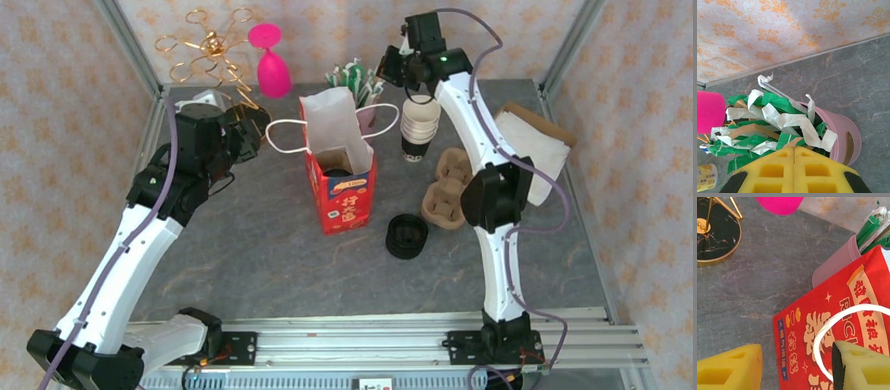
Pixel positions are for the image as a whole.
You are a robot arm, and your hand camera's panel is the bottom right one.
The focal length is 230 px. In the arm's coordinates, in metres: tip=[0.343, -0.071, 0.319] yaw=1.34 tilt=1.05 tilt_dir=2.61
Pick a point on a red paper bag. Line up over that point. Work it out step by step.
Red paper bag: pixel (799, 358)
Going straight down, the gripper lands at: (704, 386)
Error right in the image: about 0.112 m
Error up in the image: about 0.035 m
Image right, in the arm's axes = (cos(yaw), sin(yaw)) = (cos(1.34), sin(1.34)) = (0.229, 0.973)
Image up, in the arm's axes = (-sin(yaw), cos(yaw)) = (-0.973, 0.229)
Move = error right * image right + error up * image up = 0.112 * (0.229, 0.973) + 0.035 * (-0.973, 0.229) = (-0.008, 0.117) m
Goal = tip + move = (0.343, -0.071) + (-0.008, 0.117) = (0.335, 0.046) m
Length of the move = sqrt((-0.008)^2 + 0.117^2) = 0.117 m
Already lined up (within 0.02 m)? 0.117 >= 0.02, so no
